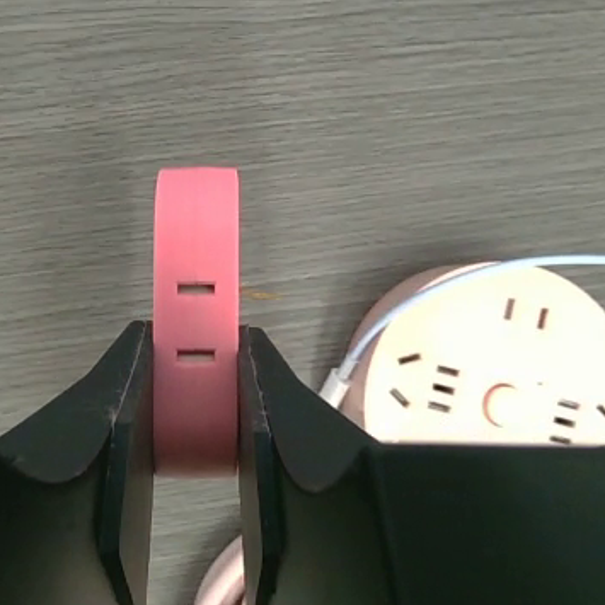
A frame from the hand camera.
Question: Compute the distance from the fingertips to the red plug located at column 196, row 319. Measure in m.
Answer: Approx. 0.024 m

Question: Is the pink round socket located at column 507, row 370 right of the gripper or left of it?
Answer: Right

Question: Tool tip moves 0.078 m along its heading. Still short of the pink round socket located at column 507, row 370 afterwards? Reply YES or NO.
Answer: NO

